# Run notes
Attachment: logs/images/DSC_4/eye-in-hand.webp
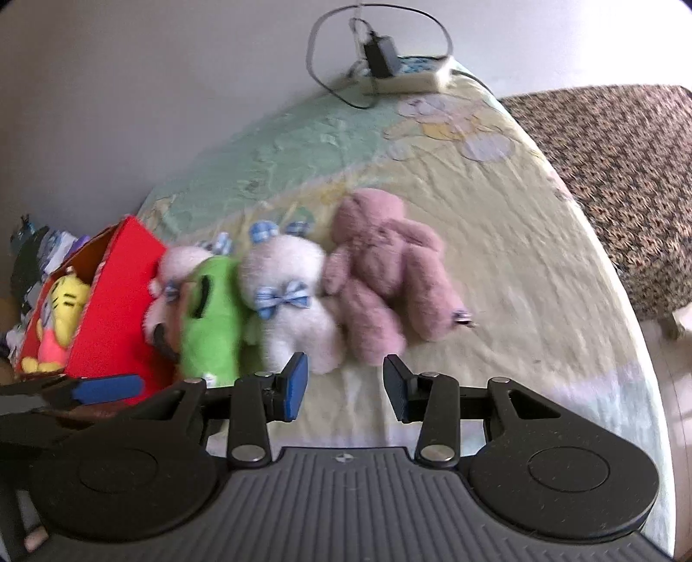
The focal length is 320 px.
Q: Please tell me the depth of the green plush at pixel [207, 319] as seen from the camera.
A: 9.4 inches.
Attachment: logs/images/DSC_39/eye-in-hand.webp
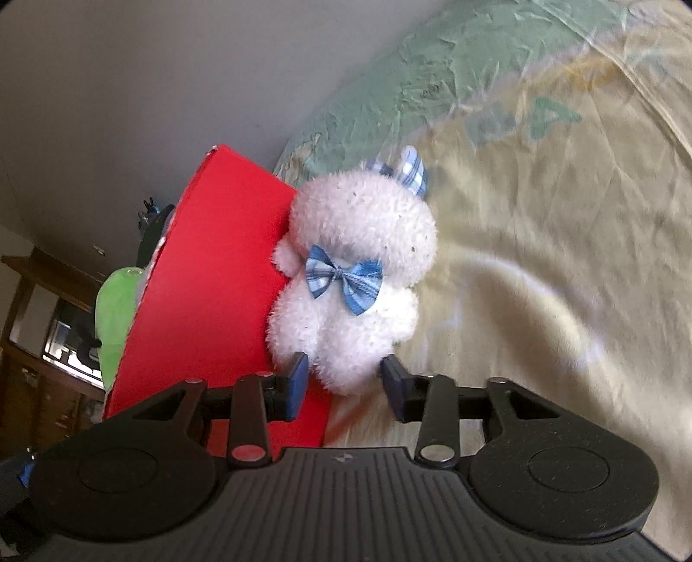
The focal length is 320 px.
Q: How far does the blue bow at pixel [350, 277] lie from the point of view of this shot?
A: 5.9 inches.
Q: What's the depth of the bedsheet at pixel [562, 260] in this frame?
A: 4.4 inches.
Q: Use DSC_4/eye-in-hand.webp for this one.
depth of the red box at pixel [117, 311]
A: 10.1 inches.
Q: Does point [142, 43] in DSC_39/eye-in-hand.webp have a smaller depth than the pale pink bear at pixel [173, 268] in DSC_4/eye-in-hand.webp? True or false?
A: False.
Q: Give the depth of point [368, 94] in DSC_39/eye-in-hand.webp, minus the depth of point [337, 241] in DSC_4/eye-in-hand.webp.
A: 4.4 inches.
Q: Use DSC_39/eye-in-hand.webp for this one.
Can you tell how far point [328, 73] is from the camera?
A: 18.8 inches.
